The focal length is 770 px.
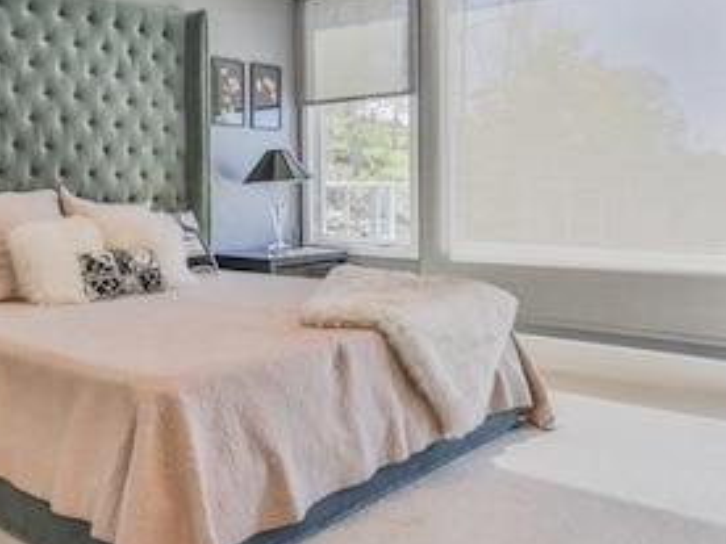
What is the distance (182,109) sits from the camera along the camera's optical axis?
4.47m

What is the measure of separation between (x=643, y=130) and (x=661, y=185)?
31 cm

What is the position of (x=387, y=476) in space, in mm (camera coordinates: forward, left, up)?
(2700, -67, -687)

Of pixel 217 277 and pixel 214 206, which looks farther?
pixel 214 206

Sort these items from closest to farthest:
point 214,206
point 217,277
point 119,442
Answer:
point 119,442 → point 217,277 → point 214,206

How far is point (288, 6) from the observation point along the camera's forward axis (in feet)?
17.7

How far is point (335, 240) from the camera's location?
5496mm

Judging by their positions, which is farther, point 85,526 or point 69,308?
point 69,308

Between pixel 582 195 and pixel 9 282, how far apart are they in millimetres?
3064

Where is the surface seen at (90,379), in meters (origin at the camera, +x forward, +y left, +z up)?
(1.98, 0.73, -0.28)

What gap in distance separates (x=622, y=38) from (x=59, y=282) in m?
3.19

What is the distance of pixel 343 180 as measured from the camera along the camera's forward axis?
5.47 meters

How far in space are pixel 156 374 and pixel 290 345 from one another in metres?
0.50

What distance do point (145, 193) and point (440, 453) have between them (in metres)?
2.30

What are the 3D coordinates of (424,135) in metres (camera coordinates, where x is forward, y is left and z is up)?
(4.98, -0.37, 0.89)

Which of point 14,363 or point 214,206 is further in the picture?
point 214,206

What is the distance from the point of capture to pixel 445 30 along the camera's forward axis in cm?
488

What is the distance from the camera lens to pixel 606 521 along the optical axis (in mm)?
2599

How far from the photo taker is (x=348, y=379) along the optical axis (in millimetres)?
2438

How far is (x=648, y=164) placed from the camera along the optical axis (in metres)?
4.26

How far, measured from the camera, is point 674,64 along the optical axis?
13.6 ft

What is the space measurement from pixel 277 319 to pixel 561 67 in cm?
260

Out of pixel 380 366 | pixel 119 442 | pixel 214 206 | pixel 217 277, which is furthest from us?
pixel 214 206
